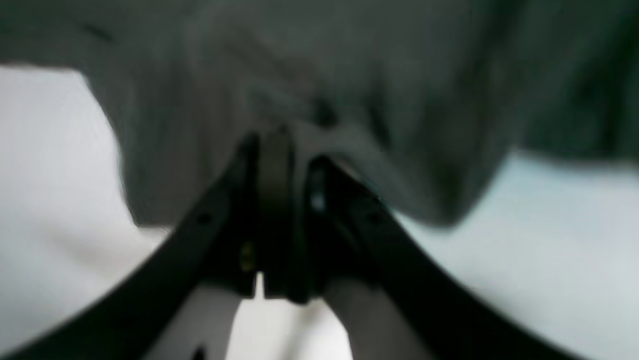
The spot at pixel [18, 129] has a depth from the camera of 231 mm.
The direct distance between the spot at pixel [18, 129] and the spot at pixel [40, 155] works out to 24 mm.
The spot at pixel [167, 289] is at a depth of 61 mm.
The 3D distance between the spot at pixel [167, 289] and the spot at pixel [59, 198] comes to 210 mm.
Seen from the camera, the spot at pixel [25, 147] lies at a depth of 230 mm.
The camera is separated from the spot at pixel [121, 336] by 52 mm.
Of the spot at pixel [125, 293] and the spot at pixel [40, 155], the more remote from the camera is the spot at pixel [40, 155].
